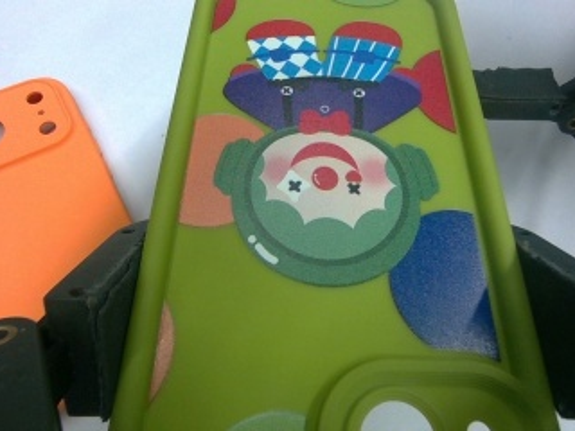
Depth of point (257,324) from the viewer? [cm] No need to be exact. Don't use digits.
Seven centimetres.
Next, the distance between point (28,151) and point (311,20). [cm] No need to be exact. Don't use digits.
Fifteen centimetres.
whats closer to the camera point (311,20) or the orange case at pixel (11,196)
Point (311,20).
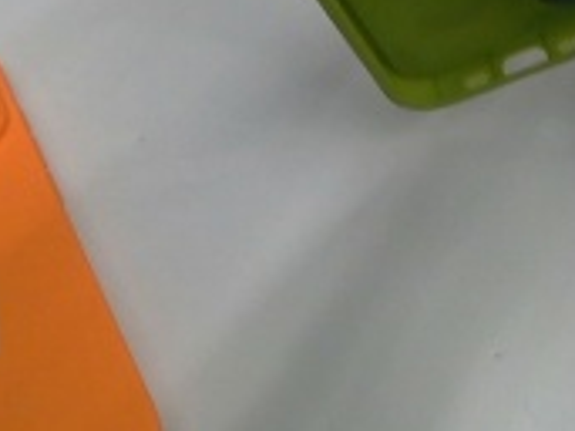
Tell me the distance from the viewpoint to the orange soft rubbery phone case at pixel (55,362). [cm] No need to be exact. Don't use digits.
Nineteen centimetres.
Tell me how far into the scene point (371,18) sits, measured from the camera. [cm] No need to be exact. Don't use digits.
Nineteen centimetres.
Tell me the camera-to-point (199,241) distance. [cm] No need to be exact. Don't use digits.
Twenty-two centimetres.
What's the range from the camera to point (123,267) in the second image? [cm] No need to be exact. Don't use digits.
Twenty-one centimetres.
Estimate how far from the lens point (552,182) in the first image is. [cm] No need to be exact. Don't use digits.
Twenty-two centimetres.
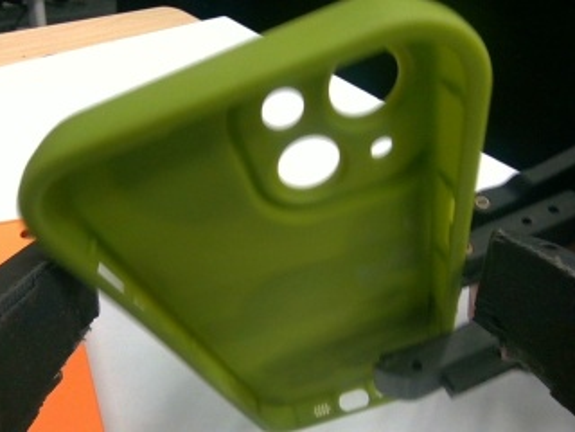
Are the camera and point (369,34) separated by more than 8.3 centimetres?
No.
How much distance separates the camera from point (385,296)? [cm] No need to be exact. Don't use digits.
Thirteen centimetres.
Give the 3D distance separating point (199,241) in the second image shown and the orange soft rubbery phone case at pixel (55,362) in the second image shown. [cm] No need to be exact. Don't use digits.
Six centimetres.
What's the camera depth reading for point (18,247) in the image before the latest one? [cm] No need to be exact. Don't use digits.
Twenty centimetres.
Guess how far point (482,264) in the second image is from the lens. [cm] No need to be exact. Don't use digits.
Twenty-two centimetres.
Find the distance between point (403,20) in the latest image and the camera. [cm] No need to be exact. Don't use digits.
Six centimetres.
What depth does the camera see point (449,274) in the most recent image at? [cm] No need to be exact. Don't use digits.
Eleven centimetres.
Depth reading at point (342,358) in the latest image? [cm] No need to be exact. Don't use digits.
Fifteen centimetres.
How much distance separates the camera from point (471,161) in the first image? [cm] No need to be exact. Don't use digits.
Eight centimetres.
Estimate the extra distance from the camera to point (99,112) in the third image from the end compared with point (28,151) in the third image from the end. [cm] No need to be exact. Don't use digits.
Three centimetres.
